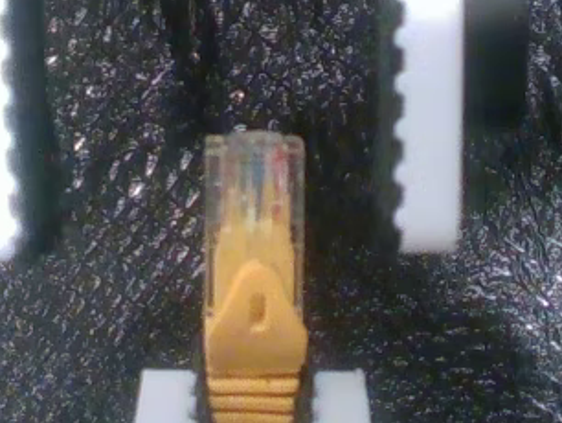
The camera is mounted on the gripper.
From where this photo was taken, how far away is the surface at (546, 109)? 371 millimeters.
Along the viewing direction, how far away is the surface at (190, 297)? 378 millimeters.
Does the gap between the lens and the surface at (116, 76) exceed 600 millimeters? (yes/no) No.
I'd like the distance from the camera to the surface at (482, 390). 363 millimeters.
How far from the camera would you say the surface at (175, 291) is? 379 millimeters.
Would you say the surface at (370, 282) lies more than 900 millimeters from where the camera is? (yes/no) No.
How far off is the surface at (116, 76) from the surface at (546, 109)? 147 millimeters.
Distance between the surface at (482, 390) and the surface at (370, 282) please 49 millimeters.
